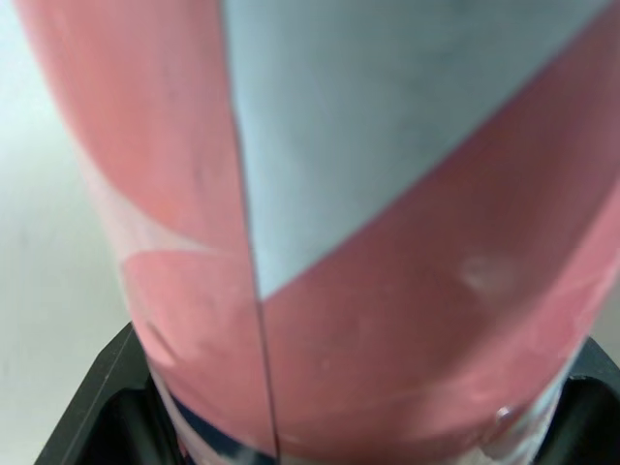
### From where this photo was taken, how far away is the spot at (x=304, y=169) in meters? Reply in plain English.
0.054 m from the camera.

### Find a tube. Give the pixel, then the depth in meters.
(x=387, y=242), 0.054 m

